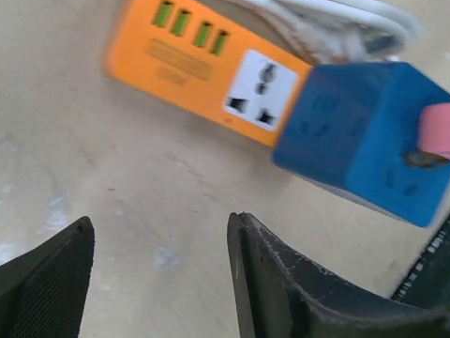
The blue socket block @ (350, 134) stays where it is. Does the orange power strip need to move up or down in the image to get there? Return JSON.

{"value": "down"}

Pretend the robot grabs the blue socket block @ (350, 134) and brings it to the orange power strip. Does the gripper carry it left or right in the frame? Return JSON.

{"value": "left"}

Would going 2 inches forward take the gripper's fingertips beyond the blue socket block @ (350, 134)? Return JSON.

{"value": true}

